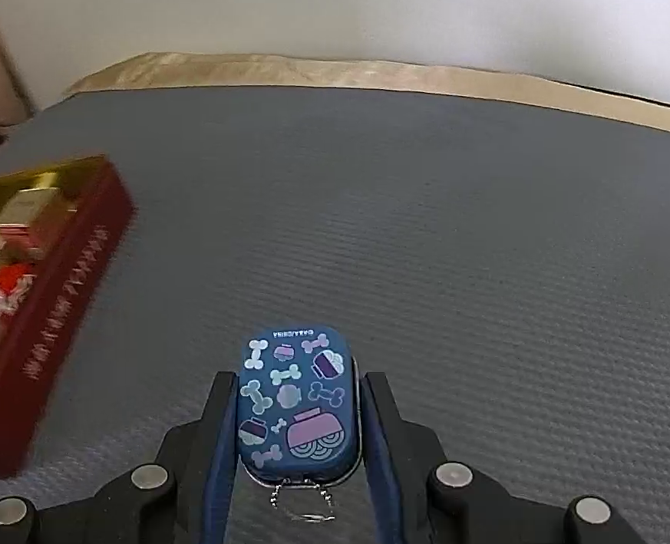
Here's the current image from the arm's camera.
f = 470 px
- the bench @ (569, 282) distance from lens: 24.5 cm
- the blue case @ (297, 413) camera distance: 10.2 cm
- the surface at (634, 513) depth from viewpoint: 15.7 cm
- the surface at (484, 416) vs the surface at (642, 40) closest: the surface at (484, 416)
